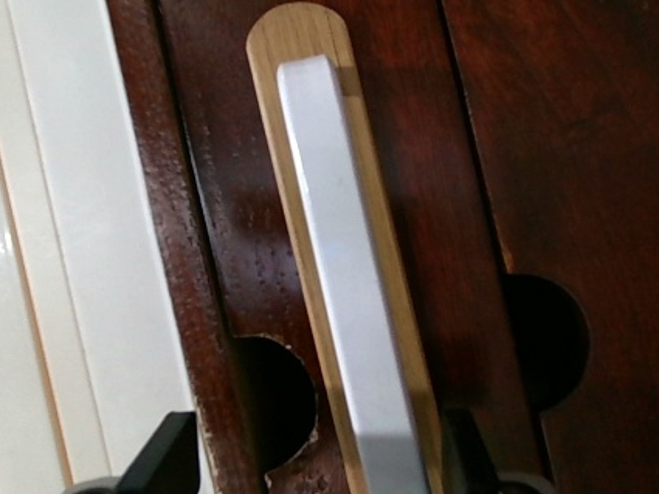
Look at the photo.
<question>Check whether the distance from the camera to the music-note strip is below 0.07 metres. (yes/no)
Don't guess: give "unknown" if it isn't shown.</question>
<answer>unknown</answer>
<question>Locate the pale wood strip with one point. Don't guess: give "unknown" if it isn't shown.</question>
<answer><307, 41></answer>
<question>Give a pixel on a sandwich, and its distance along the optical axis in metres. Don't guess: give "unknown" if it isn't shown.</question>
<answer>unknown</answer>
